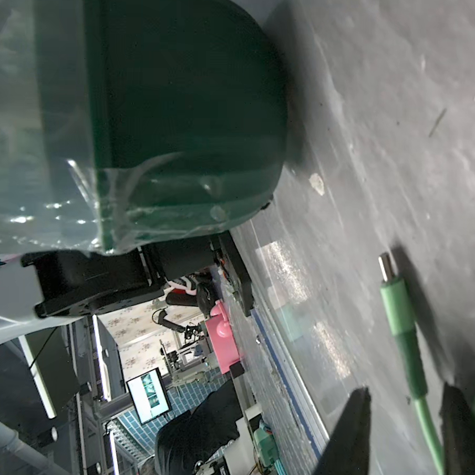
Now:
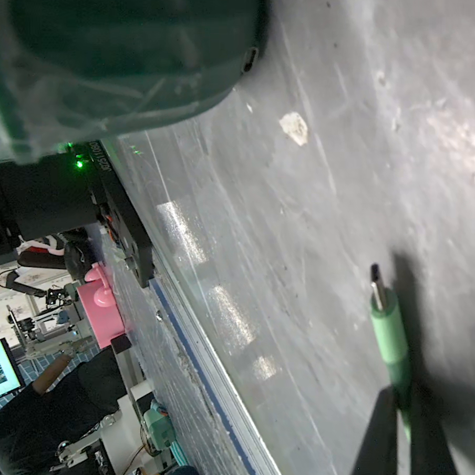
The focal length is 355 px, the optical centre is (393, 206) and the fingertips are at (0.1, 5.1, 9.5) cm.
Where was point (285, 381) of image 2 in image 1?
[339, 386]
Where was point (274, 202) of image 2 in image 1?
[313, 238]
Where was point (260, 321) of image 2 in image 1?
[318, 335]
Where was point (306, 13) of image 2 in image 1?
[312, 109]
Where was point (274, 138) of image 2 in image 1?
[308, 191]
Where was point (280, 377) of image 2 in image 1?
[336, 383]
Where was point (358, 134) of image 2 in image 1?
[348, 185]
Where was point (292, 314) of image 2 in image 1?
[335, 326]
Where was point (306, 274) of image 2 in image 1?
[338, 293]
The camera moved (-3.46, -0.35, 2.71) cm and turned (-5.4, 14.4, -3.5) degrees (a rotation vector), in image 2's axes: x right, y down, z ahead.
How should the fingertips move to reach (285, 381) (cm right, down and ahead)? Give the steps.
Match in image 1: (339, 386)
Lens distortion: small
With the camera's turn undone = (339, 386) rotated by (5.4, -14.4, 3.5) degrees = (236, 351)
Shift in x = 236 - 285 = -49 px
Pixels from centre = 236 - 393 = -157 px
Depth = (focal length · move right - pixels from centre · move ahead) / shift = (355 · (-3.46) - (-157) · 2.71) / (-49) = (-1228.3 - (-425.47)) / (-49) = -802.83 / (-49) = 16.4 cm
Right of the camera ≈ -5.0 cm
Down from the camera ≈ 7.6 cm
Offset = (right, down, depth) - fingertips = (-5.0, 7.6, 16.4) - (0.1, 5.1, 9.5) = (-5.1, 2.5, 6.9) cm
Between the fingers? no
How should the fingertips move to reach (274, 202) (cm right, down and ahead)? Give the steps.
Match in image 1: (313, 238)
Lens distortion: small
With the camera's turn undone = (313, 238) rotated by (5.4, -14.4, 3.5) degrees = (211, 197)
Shift in x = 211 - 274 = -63 px
Pixels from centre = 211 - 393 = -182 px
Depth = (focal length · move right - pixels from centre · move ahead) / shift = (355 · (-3.46) - (-182) · 2.71) / (-63) = (-1228.3 - (-493.22)) / (-63) = -735.08 / (-63) = 11.7 cm
Right of the camera = (x - centre x) · depth / focal length = (274 - 393) · 11.7 / 355 = -3.9 cm
Down from the camera = (y - centre y) · depth / focal length = (202 - 206) · 11.7 / 355 = -0.1 cm
Offset = (right, down, depth) - fingertips = (-3.9, -0.1, 11.7) - (0.1, 5.1, 9.5) = (-4.0, -5.2, 2.2) cm
Between the fingers? no
